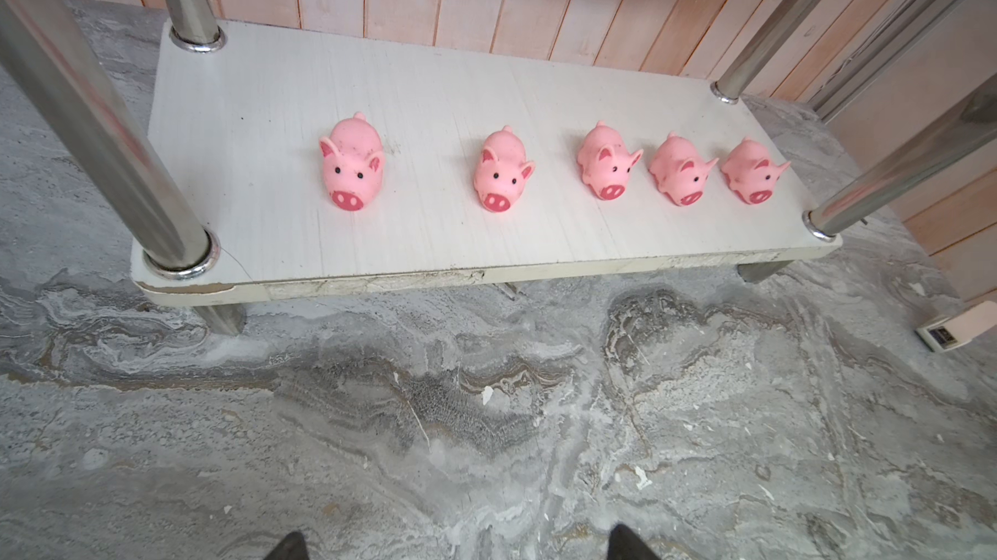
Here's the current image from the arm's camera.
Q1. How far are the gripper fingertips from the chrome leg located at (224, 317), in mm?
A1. ~188 millimetres

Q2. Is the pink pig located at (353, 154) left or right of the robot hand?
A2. left

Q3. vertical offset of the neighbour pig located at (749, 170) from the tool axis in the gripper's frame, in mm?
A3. 66 millimetres up

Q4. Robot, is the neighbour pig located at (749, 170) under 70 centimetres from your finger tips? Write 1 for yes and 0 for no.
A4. 1

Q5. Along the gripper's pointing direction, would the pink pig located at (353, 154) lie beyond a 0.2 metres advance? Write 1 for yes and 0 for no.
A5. 0

